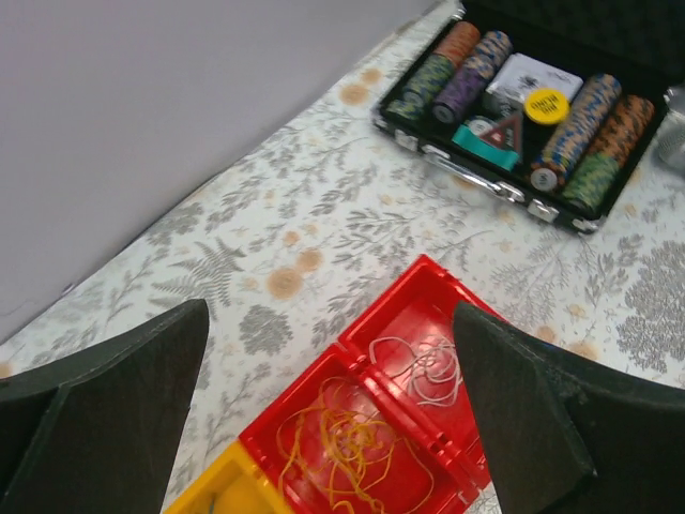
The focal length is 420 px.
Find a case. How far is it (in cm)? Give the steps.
Location: (632, 40)
Edges: (447, 23), (654, 134)
Size in pixels = √((654 − 447)² + (134 − 23)²) = 235 px
Physical size ≈ 29.4 cm
Depth = focal length × physical size / size in pixels = 420 × 29.4 / 235 = 52.5 cm
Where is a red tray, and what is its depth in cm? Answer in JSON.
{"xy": [334, 372], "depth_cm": 41.0}
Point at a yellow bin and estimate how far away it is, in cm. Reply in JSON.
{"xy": [233, 484], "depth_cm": 41.5}
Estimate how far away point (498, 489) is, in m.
0.110
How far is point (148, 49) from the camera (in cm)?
39.0
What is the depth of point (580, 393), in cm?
7.3
